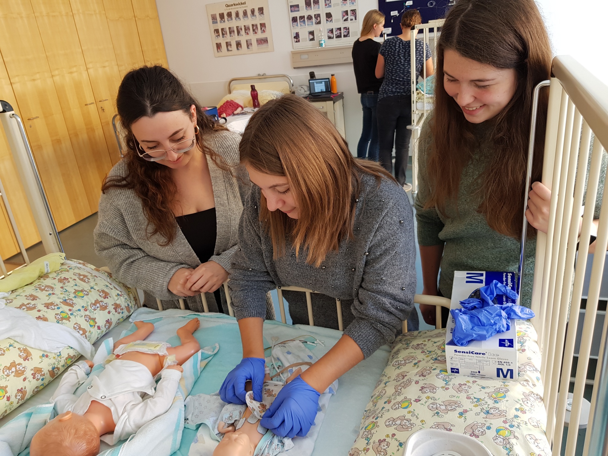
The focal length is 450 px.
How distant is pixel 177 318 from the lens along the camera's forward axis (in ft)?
5.70

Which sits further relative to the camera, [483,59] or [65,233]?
[65,233]

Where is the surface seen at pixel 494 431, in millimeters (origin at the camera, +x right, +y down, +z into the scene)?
(363, 388, 851)

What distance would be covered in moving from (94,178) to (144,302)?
10.7 ft

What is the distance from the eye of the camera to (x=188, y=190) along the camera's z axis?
1656 mm

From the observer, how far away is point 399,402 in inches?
40.1

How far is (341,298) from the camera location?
4.39 feet

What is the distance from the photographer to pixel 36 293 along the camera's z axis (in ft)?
5.41

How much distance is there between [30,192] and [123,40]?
12.9ft

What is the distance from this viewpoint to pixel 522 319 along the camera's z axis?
3.32 feet

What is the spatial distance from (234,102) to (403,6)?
2.13 metres

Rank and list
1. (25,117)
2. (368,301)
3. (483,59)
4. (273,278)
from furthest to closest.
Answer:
(25,117) > (273,278) > (368,301) > (483,59)

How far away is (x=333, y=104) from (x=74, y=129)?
271 centimetres

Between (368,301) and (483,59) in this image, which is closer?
(483,59)

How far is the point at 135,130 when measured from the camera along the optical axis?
1440mm

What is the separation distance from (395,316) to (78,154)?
4265 mm

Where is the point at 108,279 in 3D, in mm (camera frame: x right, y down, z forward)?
(-807, 211, 1839)

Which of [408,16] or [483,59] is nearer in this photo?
[483,59]

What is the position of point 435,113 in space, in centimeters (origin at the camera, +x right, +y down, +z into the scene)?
(36, -31, 122)

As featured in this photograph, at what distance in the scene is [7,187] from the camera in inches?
148

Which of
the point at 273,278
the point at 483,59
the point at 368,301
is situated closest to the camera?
the point at 483,59

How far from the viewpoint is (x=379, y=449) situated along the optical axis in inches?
37.1

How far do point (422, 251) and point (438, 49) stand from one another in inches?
25.6
